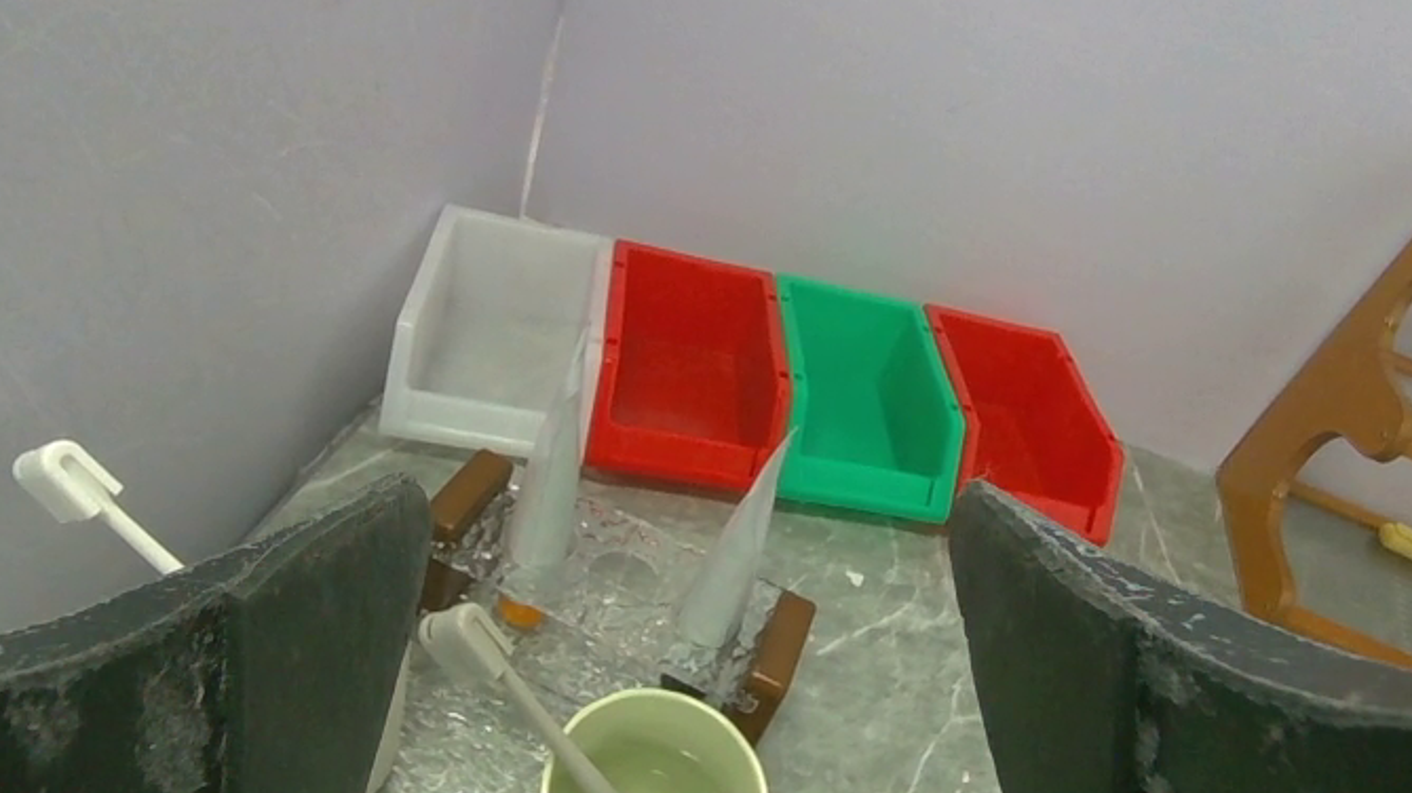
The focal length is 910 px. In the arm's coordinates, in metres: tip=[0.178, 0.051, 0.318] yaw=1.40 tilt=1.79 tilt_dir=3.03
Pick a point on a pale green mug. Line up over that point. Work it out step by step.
Pale green mug: at (661, 741)
Going straight down, the gripper lands: below the image
Offset right in the image: about 0.049 m
Offset up in the image: about 0.103 m
Image right, in the arm's axes = (cos(yaw), sin(yaw)) = (cos(1.40), sin(1.40)) = (0.170, 0.985)
Image up, in the arm's axes = (-sin(yaw), cos(yaw)) = (-0.985, 0.170)
Move = offset right * image right + offset up * image up = 0.049 * (0.170, 0.985) + 0.103 * (-0.985, 0.170) = (-0.093, 0.066) m
Target = tip + move = (0.178, 0.051) + (-0.093, 0.066) = (0.085, 0.117) m
Distance to move = sqrt((-0.093)^2 + 0.066^2) = 0.114 m
Lined up before the move (within 0.02 m)? 0.114 >= 0.02, so no
